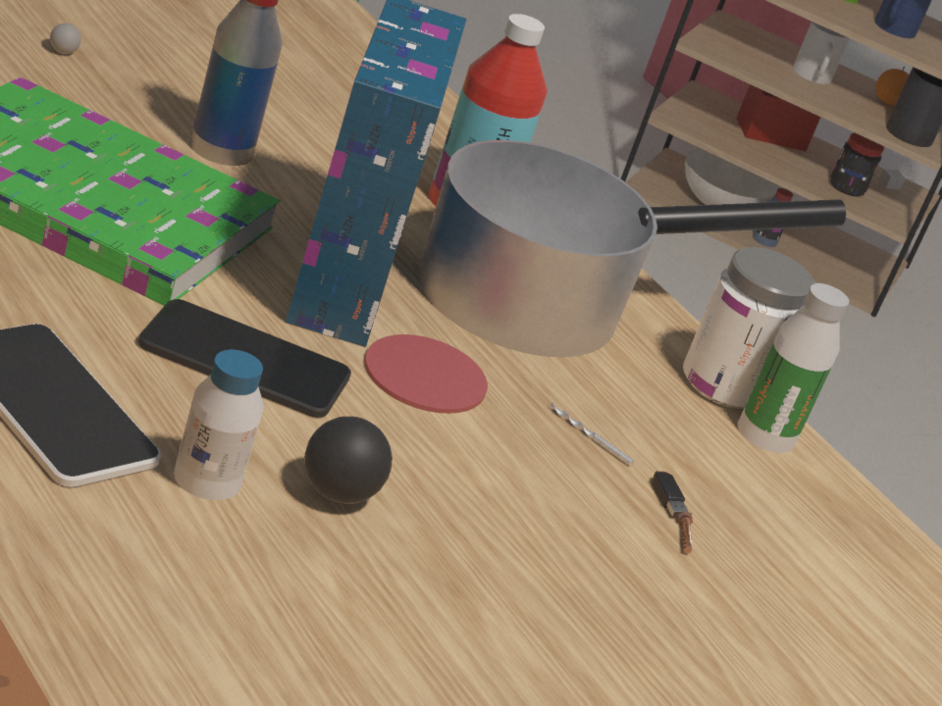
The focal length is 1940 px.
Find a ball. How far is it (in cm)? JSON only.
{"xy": [347, 460], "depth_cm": 122.2}
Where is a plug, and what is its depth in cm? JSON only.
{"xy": [668, 492], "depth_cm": 135.9}
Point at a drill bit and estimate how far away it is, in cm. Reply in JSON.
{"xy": [595, 436], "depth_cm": 140.3}
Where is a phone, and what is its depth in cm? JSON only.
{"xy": [281, 358], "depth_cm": 136.3}
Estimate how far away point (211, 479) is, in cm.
121.2
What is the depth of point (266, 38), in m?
1.540
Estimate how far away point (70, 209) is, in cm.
141.3
